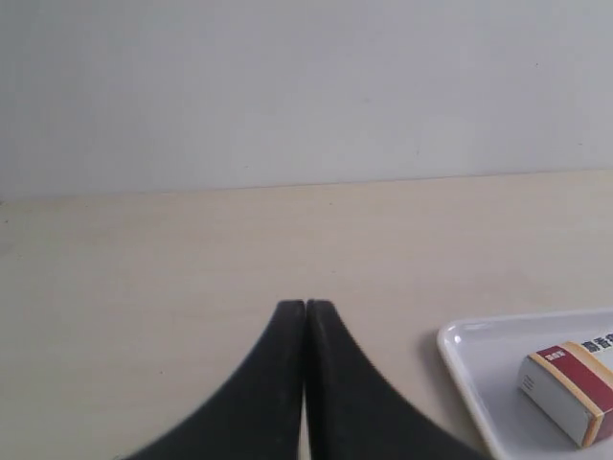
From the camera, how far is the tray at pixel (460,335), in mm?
402 millimeters
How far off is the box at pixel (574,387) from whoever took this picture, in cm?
31.0 centimeters
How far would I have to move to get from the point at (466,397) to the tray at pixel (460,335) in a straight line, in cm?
7.0 centimeters
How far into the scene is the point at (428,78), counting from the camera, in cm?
63.2 centimeters
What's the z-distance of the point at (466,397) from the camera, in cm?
33.9 centimeters
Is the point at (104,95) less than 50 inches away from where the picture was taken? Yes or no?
Yes
